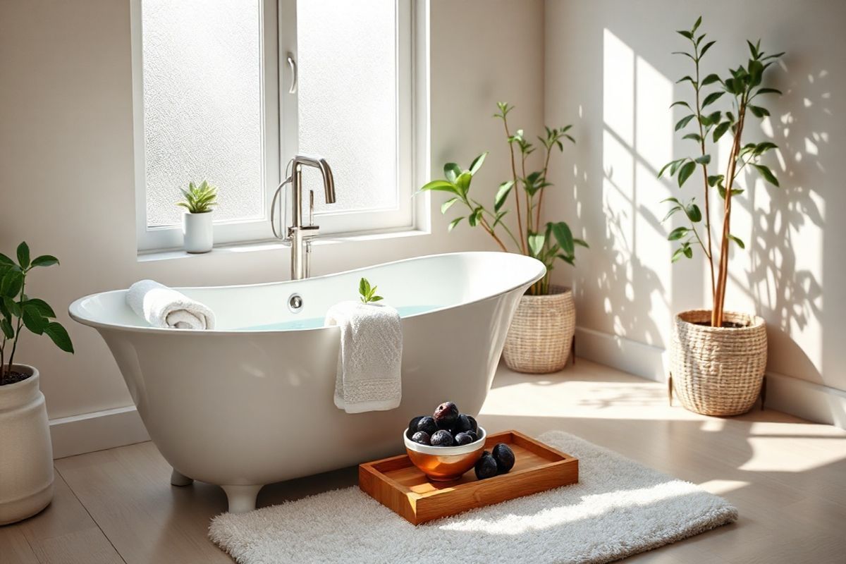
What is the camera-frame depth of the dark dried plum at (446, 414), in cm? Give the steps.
Edges: (447, 401), (447, 429)
Physical span across the line of sight ≈ 8.4 cm
Span in pixels = 429 − 401 = 28 px
Focal length ≈ 950 px
Distance from the camera = focal length × physical span ÷ span in pixels = 950 × 8.4 ÷ 28 = 285.0 cm
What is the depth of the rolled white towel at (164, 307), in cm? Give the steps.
Edges: (127, 291), (213, 328)
Physical span across the line of sight ≈ 27.7 cm
Span in pixels = √((213 − 127)² + (328 − 291)²) = 94 px
Distance from the camera = focal length × physical span ÷ span in pixels = 950 × 27.7 ÷ 94 = 279.9 cm
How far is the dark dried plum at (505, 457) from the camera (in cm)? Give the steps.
Edges: (499, 443), (508, 472)
Physical span across the line of sight ≈ 9.3 cm
Span in pixels = √((508 − 499)² + (472 − 443)²) = 30 px
Distance from the camera = focal length × physical span ÷ span in pixels = 950 × 9.3 ÷ 30 = 294.5 cm
